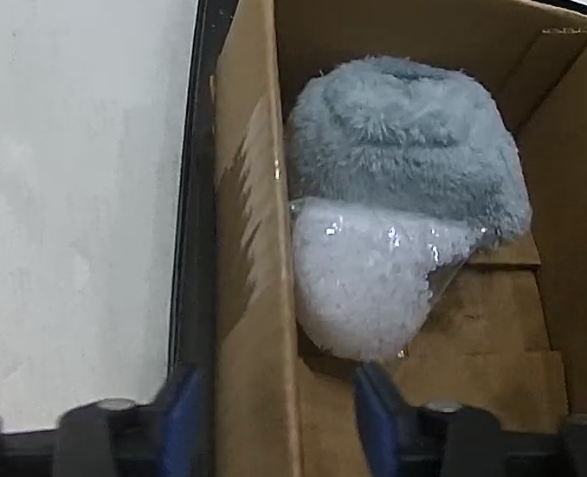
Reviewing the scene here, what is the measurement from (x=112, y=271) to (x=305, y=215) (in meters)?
0.09

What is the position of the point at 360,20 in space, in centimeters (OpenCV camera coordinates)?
(2.7, -8.7, 24.6)

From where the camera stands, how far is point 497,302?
0.28 m

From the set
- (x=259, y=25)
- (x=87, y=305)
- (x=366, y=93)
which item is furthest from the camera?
(x=87, y=305)

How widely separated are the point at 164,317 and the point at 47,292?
0.05 meters

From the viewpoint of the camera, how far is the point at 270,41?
0.19 metres

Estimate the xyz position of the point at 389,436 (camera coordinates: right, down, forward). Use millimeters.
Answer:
(17, 34, 107)

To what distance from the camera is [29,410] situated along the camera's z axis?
0.22 meters

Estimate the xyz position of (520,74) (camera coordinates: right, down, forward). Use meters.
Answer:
(0.104, -0.074, 0.274)

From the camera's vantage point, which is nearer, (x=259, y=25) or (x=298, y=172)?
(x=259, y=25)

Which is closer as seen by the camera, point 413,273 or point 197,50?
point 413,273

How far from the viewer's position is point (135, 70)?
0.31 meters

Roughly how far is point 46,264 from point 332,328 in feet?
0.40

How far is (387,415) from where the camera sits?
0.367ft

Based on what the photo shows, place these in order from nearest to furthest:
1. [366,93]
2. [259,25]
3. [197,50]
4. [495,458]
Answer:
1. [495,458]
2. [259,25]
3. [366,93]
4. [197,50]

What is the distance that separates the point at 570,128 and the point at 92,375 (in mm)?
230

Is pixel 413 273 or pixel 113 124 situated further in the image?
pixel 113 124

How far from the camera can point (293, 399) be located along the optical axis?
0.468 ft

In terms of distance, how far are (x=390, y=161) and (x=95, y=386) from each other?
5.33 inches

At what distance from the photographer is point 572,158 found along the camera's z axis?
0.890 feet

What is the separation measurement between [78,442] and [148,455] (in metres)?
0.01

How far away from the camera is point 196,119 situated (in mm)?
264

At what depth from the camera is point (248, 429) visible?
6.47 inches
